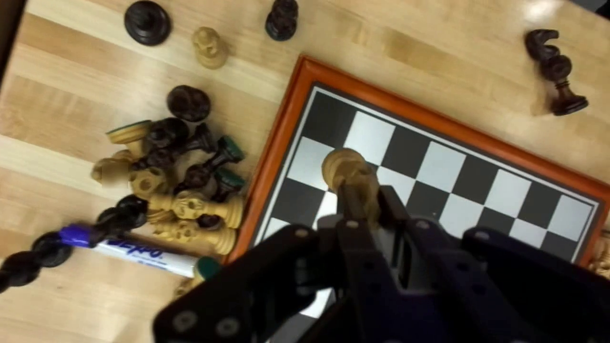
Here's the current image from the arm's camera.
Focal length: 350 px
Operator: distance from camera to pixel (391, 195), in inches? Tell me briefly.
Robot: From the lens, pixel (391, 195) is about 6.1 in away.
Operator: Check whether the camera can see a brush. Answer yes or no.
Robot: No.
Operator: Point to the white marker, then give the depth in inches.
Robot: (152, 257), 12.3 in
